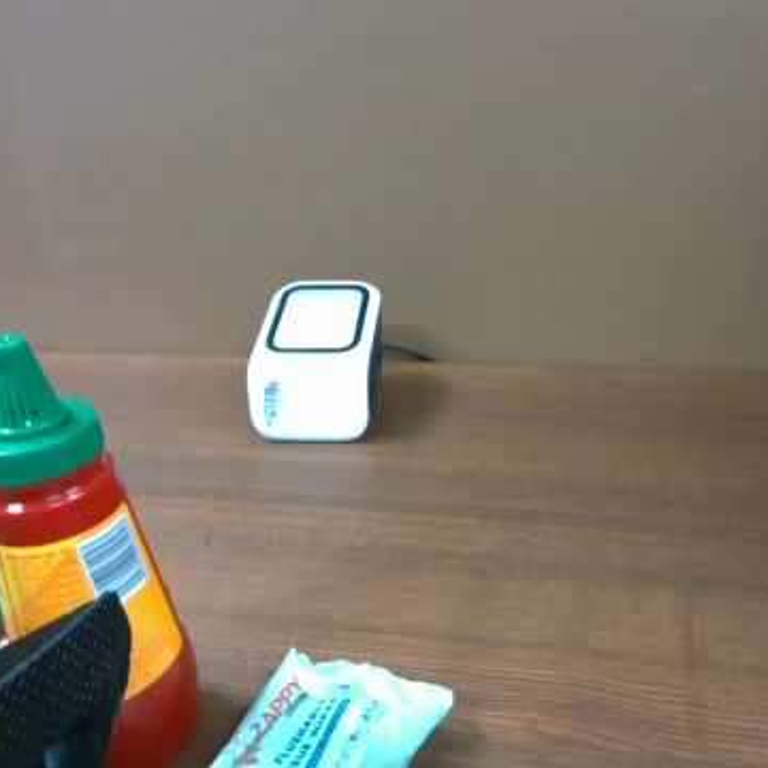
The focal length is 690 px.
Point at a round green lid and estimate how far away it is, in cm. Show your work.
Pixel: (35, 438)
Edge pixels: (34, 357), (34, 483)
Size in the image = 483 - 357 = 126 px
Real size ≈ 4.1 cm
Distance from the camera = focal length · real size / size in the image = 690 · 4.1 / 126 = 22.5 cm
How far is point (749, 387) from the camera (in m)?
0.586
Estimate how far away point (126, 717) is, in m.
0.252
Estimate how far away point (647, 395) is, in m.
0.577
